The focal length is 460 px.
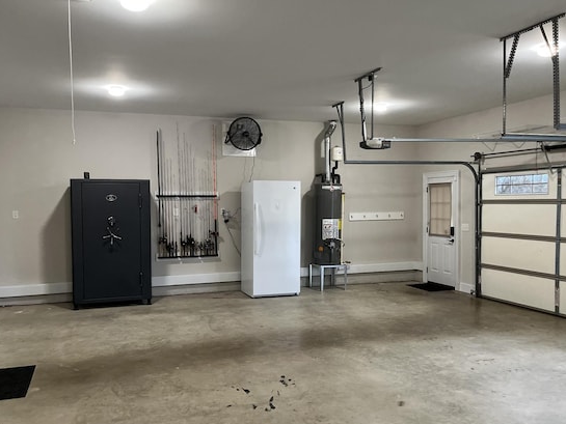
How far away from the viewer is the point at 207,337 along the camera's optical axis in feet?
16.4

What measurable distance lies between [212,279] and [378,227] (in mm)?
3152

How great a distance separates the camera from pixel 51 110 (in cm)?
673

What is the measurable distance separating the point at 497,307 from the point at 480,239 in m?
1.10

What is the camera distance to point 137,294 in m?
6.55

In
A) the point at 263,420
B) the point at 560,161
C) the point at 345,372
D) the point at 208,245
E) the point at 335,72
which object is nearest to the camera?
the point at 263,420

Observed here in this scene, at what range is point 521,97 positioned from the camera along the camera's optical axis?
20.3 ft

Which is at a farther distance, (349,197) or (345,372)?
(349,197)

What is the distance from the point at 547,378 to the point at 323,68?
3.51 meters

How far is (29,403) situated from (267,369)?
1859mm

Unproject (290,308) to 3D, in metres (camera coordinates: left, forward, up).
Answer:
(-0.10, 6.34, -1.33)

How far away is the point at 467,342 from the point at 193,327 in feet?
10.00

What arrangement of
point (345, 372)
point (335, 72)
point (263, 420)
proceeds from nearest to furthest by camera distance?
point (263, 420) → point (345, 372) → point (335, 72)

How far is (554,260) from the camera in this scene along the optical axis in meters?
5.96

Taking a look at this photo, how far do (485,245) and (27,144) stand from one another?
6889 mm

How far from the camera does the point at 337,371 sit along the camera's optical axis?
3.99m

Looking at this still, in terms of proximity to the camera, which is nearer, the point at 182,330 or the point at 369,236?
the point at 182,330

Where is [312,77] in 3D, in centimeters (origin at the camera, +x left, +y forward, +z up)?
(-32, 512, 148)

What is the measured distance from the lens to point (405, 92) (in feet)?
19.3

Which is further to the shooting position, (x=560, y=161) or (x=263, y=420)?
(x=560, y=161)

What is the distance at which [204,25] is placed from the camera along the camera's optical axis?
3579mm

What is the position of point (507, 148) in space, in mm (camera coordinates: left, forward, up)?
(-3192, 6641, 899)

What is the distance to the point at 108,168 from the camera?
6.92 m
